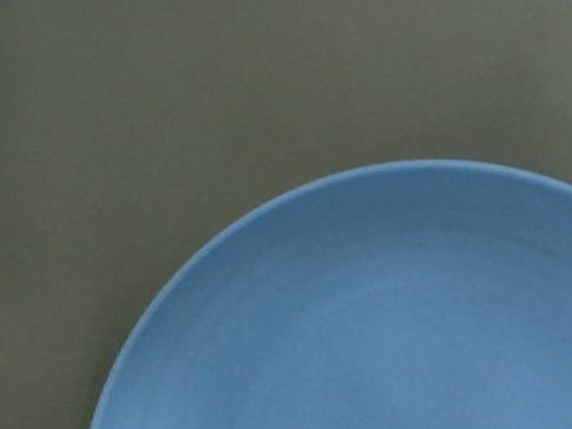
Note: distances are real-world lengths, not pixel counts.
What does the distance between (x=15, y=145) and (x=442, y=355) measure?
15.8 cm

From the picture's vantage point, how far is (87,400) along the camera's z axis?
0.851 feet

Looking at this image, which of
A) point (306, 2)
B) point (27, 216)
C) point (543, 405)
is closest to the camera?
point (543, 405)

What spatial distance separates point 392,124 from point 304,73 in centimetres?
3.3

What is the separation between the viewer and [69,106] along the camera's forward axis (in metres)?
0.264

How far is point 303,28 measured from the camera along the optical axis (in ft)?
0.804

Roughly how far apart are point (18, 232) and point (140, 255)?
0.142 ft

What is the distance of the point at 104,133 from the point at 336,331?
101 millimetres

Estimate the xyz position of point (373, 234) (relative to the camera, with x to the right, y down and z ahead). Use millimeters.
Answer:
(26, 6, 226)

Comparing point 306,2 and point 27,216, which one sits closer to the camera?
point 306,2

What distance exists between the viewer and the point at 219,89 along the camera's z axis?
0.252m

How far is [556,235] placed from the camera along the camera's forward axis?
21.3 cm

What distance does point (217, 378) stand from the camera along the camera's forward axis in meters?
0.239

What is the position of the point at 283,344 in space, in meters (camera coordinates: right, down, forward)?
(0.000, 0.040, 0.239)

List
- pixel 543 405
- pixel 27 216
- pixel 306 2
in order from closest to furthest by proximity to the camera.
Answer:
1. pixel 543 405
2. pixel 306 2
3. pixel 27 216

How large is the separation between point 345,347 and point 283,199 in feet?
0.167

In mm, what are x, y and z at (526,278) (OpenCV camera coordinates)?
(71, 19, 220)

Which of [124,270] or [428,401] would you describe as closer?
[428,401]

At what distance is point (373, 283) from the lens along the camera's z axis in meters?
0.233

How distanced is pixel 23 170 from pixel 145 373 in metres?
0.084

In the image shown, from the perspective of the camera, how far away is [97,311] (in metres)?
0.259

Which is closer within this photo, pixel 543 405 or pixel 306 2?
pixel 543 405

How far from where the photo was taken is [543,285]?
8.61 inches
